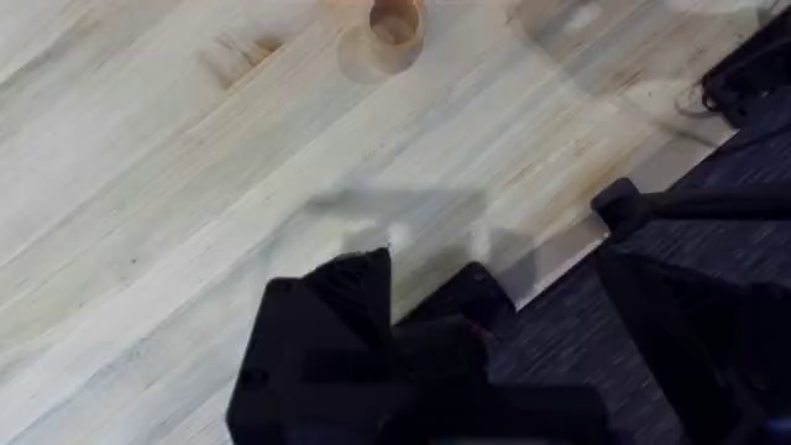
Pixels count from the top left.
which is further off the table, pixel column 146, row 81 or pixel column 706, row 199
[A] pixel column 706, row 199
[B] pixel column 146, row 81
A
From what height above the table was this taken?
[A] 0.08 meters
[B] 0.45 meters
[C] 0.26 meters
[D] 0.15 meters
B
